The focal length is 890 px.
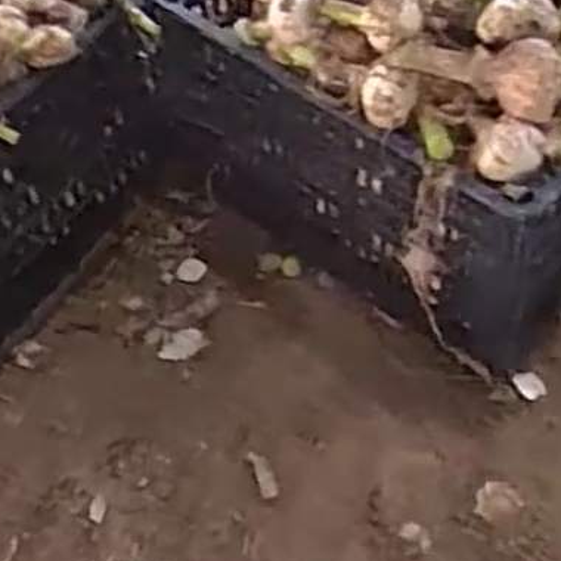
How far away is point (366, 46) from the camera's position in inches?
27.16

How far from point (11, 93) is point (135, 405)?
0.978 ft

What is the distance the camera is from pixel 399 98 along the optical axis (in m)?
0.67

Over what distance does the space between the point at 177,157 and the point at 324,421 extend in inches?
13.42

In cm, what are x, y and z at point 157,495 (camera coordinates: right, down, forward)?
(-9.9, 17.3, 74.0)

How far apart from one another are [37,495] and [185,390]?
15.1 centimetres

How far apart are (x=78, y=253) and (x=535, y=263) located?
46.5 centimetres

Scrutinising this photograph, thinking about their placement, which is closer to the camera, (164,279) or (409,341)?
(409,341)

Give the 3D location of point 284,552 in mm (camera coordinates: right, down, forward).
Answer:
(4, 213, 713)

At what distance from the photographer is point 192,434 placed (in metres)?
0.78

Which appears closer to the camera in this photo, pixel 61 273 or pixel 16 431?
pixel 16 431

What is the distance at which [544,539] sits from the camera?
0.69m

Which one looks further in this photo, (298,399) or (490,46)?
(298,399)

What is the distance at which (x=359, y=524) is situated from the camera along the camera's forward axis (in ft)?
2.37

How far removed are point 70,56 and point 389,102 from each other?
0.29 meters

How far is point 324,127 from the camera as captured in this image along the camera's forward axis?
771 mm

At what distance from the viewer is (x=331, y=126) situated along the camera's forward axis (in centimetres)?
75.9

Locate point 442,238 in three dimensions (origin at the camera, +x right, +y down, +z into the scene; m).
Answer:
(0.128, -0.033, 0.697)

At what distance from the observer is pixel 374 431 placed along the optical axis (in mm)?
766

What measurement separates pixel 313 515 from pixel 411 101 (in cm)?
34.1

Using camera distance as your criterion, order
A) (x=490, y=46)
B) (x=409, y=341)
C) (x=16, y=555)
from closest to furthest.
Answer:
(x=490, y=46)
(x=16, y=555)
(x=409, y=341)

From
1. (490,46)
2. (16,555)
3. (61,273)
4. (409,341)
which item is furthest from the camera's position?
(61,273)

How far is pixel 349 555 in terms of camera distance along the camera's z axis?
0.71 meters
